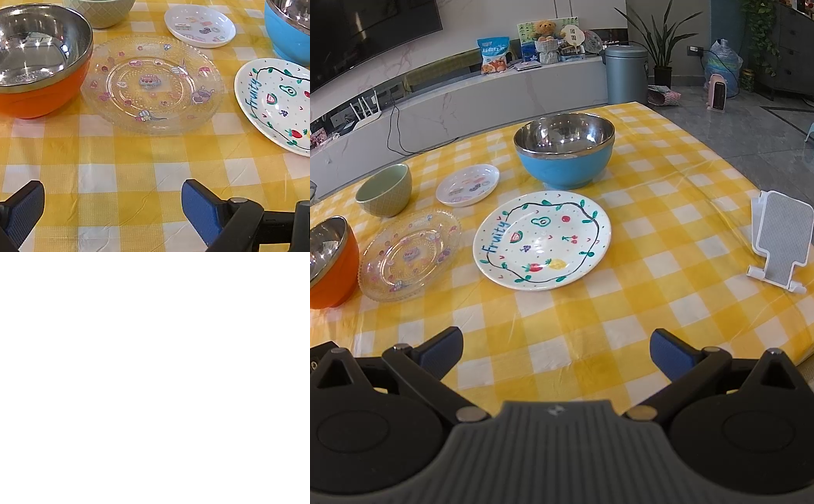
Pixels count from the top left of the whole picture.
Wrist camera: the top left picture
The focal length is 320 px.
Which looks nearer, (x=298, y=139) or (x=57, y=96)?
(x=57, y=96)

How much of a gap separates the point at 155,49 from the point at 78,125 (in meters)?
0.14

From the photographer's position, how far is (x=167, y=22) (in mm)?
401

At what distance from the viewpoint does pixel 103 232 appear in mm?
227

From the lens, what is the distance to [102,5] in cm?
34.3

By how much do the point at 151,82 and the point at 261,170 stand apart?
14.3 centimetres

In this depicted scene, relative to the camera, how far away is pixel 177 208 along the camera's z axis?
24.8 cm

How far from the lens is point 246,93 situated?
1.095ft

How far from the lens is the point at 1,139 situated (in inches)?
10.45

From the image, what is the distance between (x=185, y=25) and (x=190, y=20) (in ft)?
0.06

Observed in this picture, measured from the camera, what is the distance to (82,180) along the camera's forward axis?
0.25m

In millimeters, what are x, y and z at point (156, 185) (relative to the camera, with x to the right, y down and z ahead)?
(2, 49, 259)

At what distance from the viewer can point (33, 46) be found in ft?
0.95

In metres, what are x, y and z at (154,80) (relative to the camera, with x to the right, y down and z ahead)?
(0.000, -0.049, 0.335)

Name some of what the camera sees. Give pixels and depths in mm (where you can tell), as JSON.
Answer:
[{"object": "small white plate", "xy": [199, 25], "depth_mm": 423}, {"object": "yellow checked tablecloth", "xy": [68, 167], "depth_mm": 258}, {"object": "blue steel-lined bowl", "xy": [305, 22]}, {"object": "clear glass plate", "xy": [152, 85]}, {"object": "orange steel-lined bowl", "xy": [22, 58], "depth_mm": 283}]

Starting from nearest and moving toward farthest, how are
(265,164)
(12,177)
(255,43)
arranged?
(12,177), (265,164), (255,43)

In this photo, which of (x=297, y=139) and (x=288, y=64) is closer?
(x=297, y=139)

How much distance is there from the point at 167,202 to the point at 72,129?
110 millimetres
